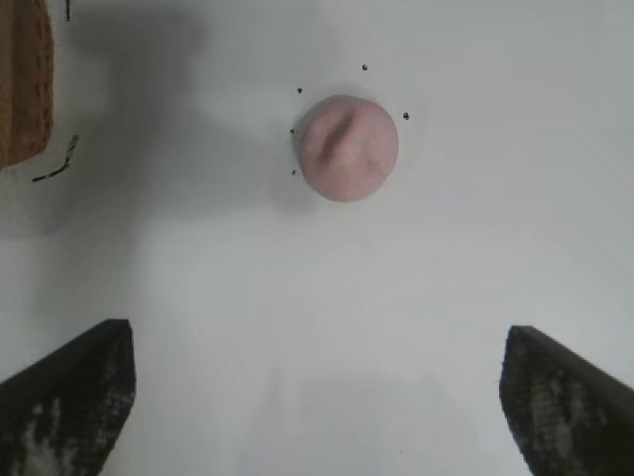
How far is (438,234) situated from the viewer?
27.8cm

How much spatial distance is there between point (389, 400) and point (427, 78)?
0.585ft

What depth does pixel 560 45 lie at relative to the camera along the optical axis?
26.6 cm

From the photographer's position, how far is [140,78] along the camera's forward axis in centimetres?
28.9

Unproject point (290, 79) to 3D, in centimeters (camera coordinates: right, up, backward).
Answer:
(-1.6, 8.1, -28.0)

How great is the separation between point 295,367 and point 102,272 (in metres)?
0.125

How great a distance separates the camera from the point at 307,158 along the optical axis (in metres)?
0.270

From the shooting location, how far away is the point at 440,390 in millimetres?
284

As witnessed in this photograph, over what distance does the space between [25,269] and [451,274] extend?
24.7 centimetres

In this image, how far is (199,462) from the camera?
0.301m

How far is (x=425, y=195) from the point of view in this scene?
27.7 cm

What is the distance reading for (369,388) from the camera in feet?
0.945

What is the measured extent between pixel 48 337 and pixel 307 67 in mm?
219

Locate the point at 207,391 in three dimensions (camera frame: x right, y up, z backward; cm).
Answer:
(-6.6, -9.6, -29.7)
